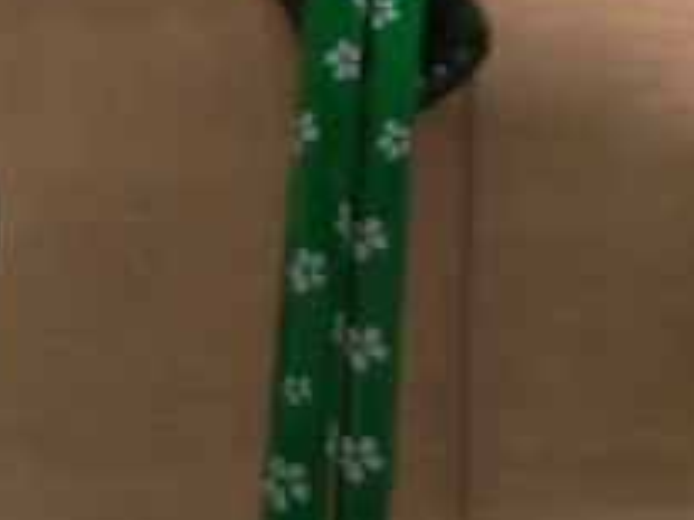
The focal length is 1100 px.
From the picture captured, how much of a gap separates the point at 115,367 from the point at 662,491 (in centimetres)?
7.7

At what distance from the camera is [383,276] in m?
0.138

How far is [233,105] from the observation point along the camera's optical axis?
0.512ft

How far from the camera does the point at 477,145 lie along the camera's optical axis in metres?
0.158

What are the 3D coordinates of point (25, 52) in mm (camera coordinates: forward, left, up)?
(153, 46, 29)

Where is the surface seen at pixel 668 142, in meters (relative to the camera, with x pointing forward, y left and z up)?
(0.160, -0.047, 0.017)

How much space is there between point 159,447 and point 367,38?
0.062 meters

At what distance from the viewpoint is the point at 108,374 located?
0.149 meters

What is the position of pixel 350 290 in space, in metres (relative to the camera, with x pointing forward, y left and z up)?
(0.138, 0.000, -0.004)

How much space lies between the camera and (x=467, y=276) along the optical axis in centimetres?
15.5

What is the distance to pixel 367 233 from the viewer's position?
0.139m

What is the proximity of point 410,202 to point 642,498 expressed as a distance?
0.053 m

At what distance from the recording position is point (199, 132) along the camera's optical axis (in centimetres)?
15.5

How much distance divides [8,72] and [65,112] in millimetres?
10

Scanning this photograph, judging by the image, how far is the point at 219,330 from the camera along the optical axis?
152 millimetres

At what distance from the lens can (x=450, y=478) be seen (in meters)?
0.150

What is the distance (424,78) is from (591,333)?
43mm

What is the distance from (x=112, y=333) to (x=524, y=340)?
0.188ft
